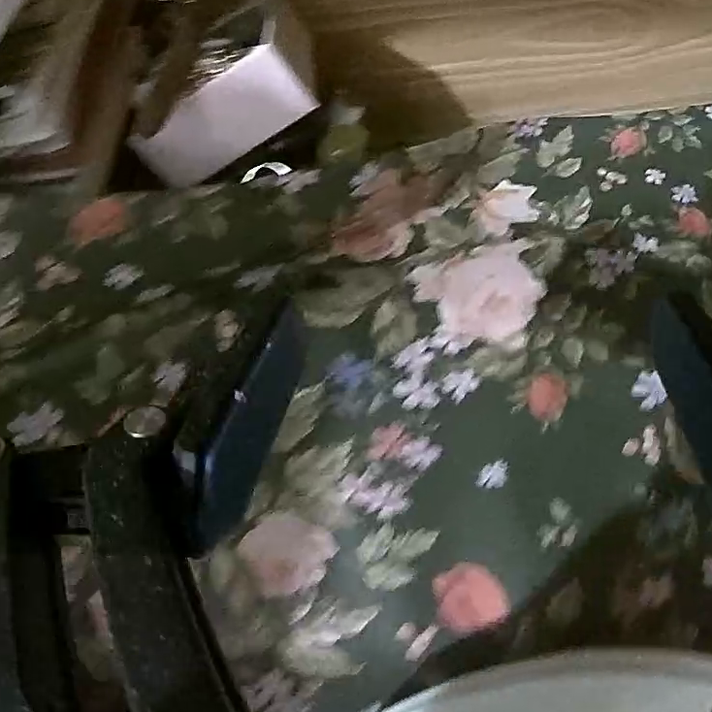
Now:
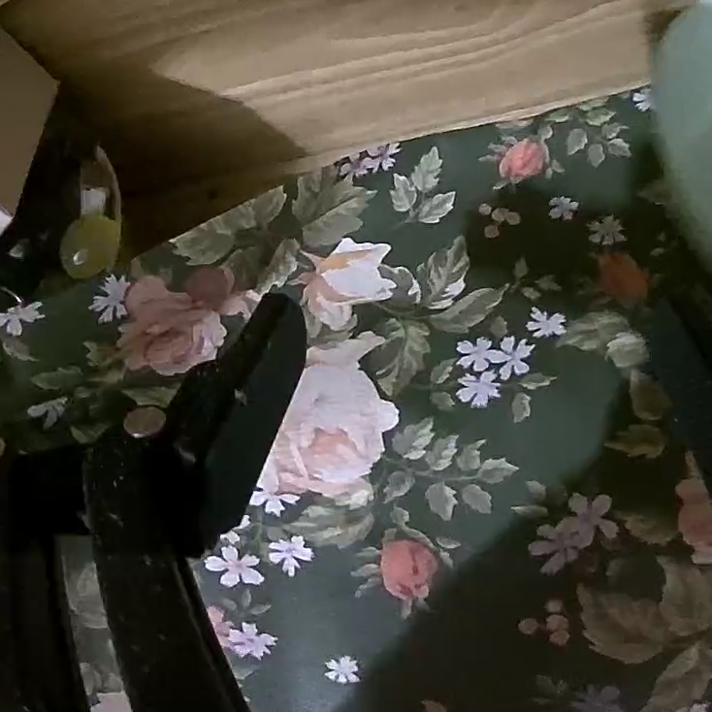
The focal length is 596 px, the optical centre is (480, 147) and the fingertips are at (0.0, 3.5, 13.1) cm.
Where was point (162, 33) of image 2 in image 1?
[398, 16]
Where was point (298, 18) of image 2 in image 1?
[492, 21]
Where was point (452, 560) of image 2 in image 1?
[578, 394]
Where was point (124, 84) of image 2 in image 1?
[356, 50]
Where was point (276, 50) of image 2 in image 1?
[470, 42]
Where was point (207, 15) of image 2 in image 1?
[432, 8]
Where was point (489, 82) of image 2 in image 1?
[610, 85]
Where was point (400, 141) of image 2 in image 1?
[546, 117]
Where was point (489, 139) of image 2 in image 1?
[606, 125]
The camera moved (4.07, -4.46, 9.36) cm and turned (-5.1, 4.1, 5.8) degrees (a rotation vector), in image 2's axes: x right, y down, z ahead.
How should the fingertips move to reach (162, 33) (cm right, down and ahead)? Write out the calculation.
Same point in image 1: (398, 16)
Lens distortion: too large to triangulate
Depth: about 17.5 cm
Right of the camera: about -10.6 cm
Down from the camera: about -3.8 cm
Offset = (right, down, depth) - fingertips = (-10.6, -3.8, 17.5) - (0.0, 3.5, 13.1) = (-10.6, -7.3, 4.4) cm
Between the fingers? no
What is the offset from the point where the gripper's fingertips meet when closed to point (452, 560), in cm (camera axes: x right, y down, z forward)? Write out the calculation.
Same point in image 1: (578, 394)
Lens distortion: too large to triangulate
Depth: about 14.3 cm
Right of the camera: about -0.8 cm
Down from the camera: about 12.0 cm
Offset = (right, down, depth) - fingertips = (-0.8, 12.0, 14.3) - (0.0, 3.5, 13.1) = (-0.8, 8.5, 1.2) cm
Between the fingers? no
